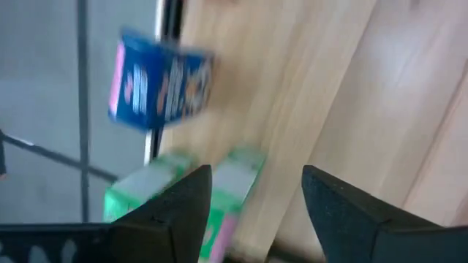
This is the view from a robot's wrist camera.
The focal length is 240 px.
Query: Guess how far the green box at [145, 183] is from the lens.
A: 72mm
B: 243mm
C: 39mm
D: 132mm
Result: B: 243mm
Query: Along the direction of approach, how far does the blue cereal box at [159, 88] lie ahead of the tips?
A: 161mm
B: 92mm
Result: B: 92mm
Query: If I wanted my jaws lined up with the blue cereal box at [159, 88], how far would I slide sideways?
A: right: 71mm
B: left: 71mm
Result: B: left: 71mm
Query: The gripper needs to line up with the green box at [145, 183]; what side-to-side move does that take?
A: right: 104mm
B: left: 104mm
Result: B: left: 104mm
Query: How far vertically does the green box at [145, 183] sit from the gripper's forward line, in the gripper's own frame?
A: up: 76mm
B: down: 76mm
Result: B: down: 76mm
